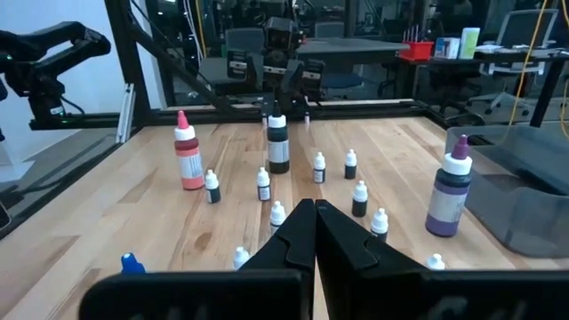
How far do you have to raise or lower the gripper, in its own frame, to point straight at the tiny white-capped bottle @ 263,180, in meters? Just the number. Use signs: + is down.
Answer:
0.110
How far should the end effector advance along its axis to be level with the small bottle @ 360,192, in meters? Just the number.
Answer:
0.228
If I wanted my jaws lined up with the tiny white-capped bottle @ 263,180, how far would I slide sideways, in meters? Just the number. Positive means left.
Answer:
0.047
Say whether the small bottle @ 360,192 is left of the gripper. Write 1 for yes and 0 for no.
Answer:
0
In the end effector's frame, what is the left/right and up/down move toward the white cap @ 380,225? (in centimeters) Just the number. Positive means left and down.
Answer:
(-8.6, 11.5)
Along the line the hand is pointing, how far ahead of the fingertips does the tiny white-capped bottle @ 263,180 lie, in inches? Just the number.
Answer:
10.6
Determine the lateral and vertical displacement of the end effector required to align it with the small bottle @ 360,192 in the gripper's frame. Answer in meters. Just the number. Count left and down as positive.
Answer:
(-0.078, 0.106)
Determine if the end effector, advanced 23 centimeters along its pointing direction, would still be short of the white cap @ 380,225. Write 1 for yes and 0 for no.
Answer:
0
